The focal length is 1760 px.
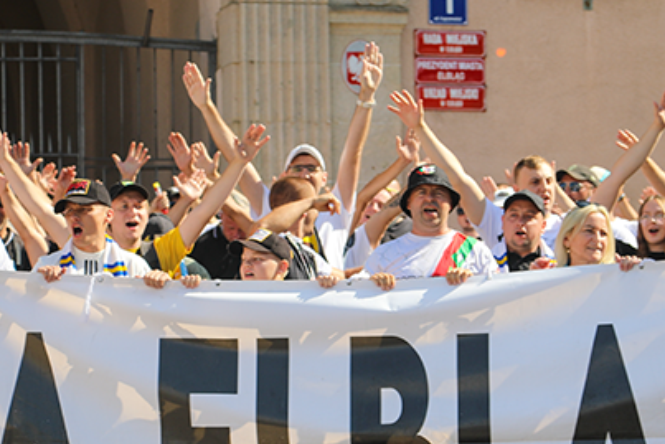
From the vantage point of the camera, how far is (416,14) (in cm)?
1404

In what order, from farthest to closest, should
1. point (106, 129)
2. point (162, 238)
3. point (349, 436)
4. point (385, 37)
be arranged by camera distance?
point (106, 129) → point (385, 37) → point (162, 238) → point (349, 436)

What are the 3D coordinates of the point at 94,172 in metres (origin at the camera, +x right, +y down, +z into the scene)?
(-2.53, -0.52, 19.23)

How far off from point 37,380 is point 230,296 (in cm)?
85

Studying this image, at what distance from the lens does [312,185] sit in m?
8.51

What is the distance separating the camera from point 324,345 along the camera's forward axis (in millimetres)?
7292

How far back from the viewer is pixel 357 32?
1389 centimetres

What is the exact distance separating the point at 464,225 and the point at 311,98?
436cm

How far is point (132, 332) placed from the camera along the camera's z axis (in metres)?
7.31

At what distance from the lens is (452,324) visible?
23.9ft

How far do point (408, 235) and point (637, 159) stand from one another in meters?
1.35

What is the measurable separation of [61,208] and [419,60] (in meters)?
6.34

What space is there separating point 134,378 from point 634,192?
7950 mm

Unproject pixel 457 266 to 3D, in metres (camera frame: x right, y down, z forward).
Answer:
(0.56, 0.20, 7.82)

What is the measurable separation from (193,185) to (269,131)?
4.02 metres

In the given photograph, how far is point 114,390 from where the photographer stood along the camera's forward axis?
7248 millimetres

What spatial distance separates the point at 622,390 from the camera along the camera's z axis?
7.14 meters

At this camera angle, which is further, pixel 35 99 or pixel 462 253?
pixel 35 99

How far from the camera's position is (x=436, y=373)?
7.23m

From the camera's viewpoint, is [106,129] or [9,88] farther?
[9,88]

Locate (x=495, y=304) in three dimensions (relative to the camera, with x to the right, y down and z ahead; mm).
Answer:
(675, 341, 7274)

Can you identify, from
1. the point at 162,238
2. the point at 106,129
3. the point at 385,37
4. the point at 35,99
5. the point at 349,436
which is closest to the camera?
the point at 349,436

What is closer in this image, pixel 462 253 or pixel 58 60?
pixel 462 253
